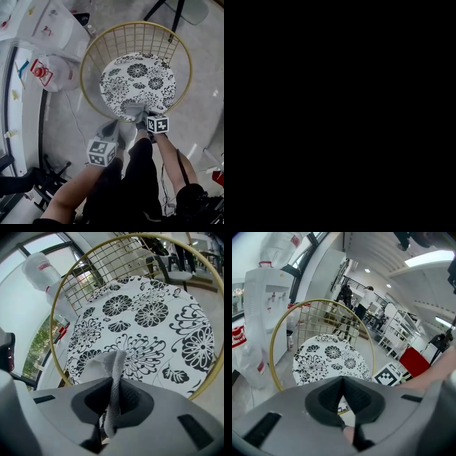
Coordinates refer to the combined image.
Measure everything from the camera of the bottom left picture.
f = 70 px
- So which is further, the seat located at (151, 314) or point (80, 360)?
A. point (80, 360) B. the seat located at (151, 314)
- A.
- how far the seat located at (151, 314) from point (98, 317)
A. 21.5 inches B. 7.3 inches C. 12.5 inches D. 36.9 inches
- B.
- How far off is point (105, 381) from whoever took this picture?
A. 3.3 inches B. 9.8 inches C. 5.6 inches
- A.
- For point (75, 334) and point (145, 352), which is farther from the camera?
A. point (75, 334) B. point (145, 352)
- A.
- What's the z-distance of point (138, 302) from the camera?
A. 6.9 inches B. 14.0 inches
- A.
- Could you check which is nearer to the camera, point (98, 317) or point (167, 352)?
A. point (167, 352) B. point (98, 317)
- A.
